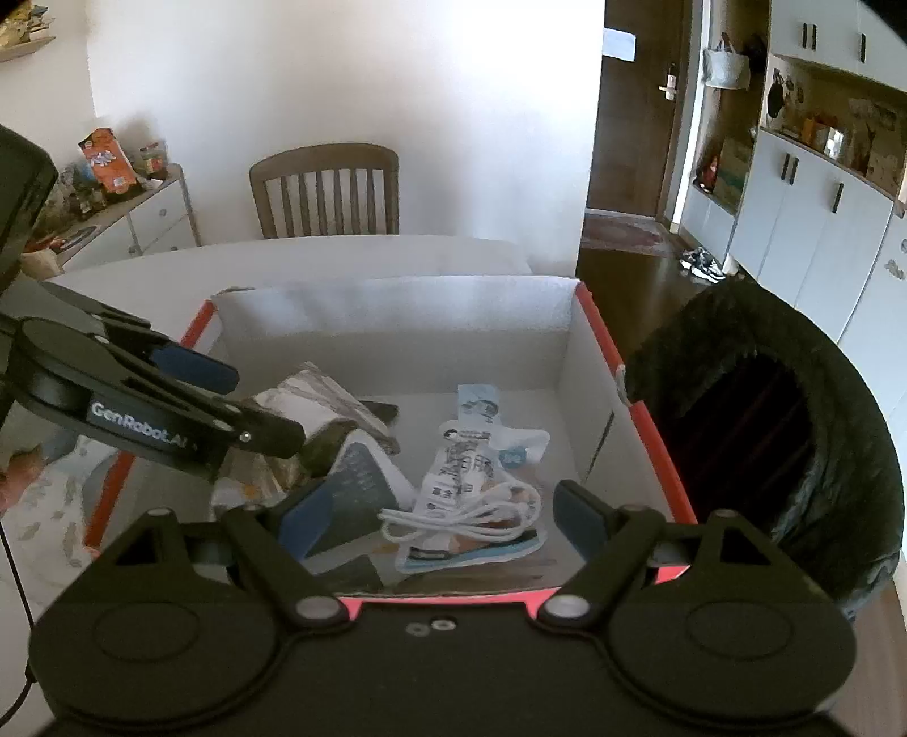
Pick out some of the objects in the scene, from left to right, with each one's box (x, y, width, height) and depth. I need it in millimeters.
1. white cabinet: [64, 218, 75, 54], 813 mm
2. white cabinet: [129, 186, 58, 63], 954 mm
3. white cabinet: [142, 216, 55, 39], 1114 mm
4. brown wooden chair: [249, 143, 150, 96], 1028 mm
5. white cable: [378, 483, 163, 60], 188 mm
6. brown wooden door: [587, 0, 101, 216], 2196 mm
7. white cabinet: [681, 185, 54, 79], 2160 mm
8. shoe: [700, 253, 26, 28], 2050 mm
9. white cabinet: [730, 130, 69, 148], 1488 mm

